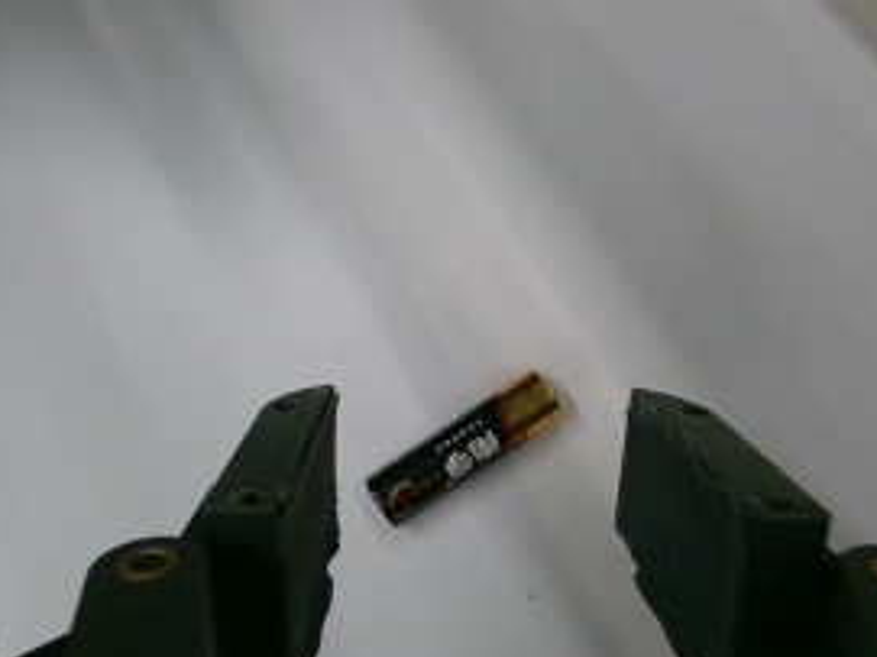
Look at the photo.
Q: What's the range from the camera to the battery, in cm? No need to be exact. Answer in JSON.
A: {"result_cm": 17}
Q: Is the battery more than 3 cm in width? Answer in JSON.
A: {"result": false}
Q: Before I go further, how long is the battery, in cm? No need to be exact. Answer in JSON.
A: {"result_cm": 5}
